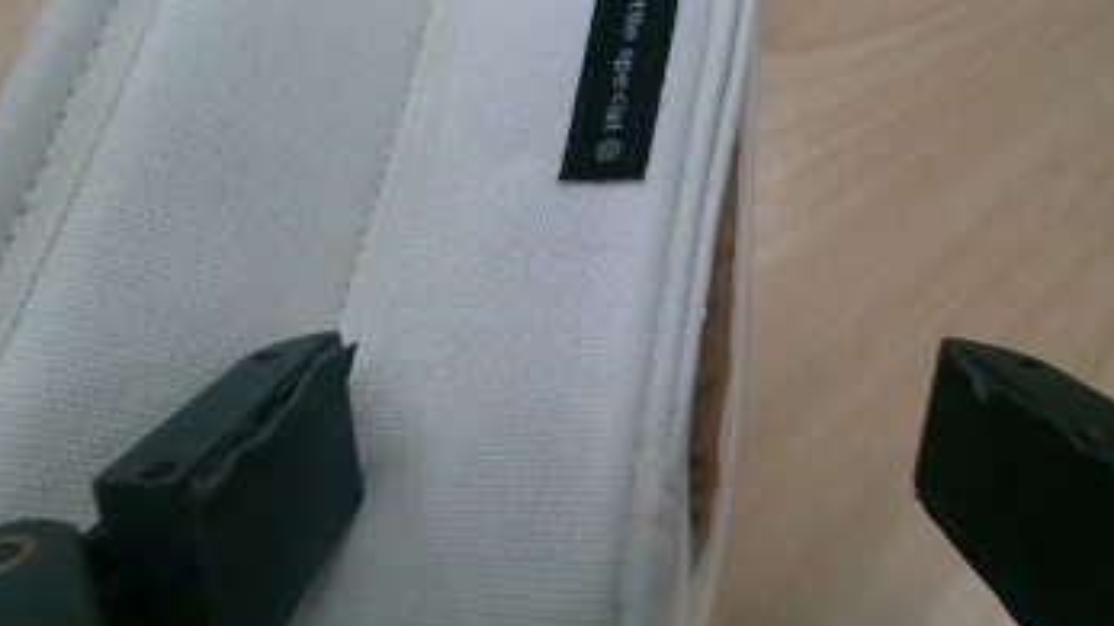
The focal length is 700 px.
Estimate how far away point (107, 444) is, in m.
0.094
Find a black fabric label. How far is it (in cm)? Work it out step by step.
Pixel: (611, 136)
Edge pixels: (582, 82), (661, 98)
Size in the image = sqrt((661 - 582)^2 + (98 - 82)^2) = 81 px
Actual size ≈ 1.4 cm
Depth = focal length * actual size / size in the image = 700 * 1.4 / 81 = 12.1 cm
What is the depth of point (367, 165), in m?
0.125
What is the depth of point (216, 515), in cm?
6.7
